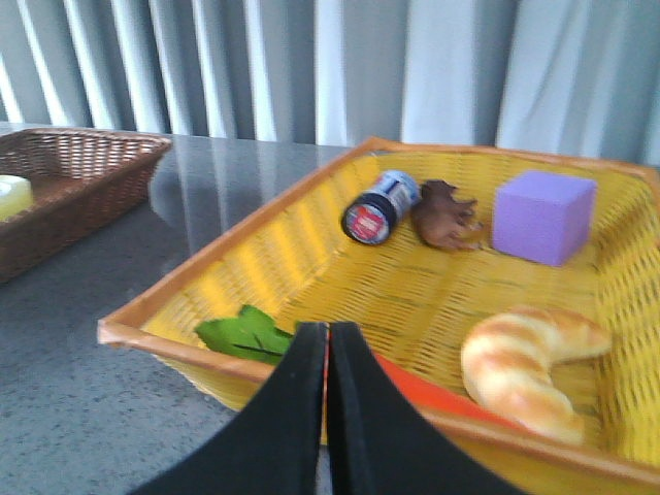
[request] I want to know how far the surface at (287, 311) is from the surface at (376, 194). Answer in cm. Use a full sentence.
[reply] The surface at (287, 311) and the surface at (376, 194) are 14.4 cm apart.
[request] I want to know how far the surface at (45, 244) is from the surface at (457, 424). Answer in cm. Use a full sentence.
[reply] The surface at (45, 244) and the surface at (457, 424) are 43.1 cm apart.
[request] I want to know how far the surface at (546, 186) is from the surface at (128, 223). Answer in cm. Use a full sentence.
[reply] The surface at (546, 186) and the surface at (128, 223) are 42.8 cm apart.
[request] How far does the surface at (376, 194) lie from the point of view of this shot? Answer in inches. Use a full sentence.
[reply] Along the camera's viewing axis, the surface at (376, 194) is 18.1 in out.
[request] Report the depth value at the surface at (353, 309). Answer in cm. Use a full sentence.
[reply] In camera coordinates, the surface at (353, 309) has a depth of 38.8 cm.
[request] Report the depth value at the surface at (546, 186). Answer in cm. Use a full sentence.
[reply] From the lens, the surface at (546, 186) is about 43.3 cm away.
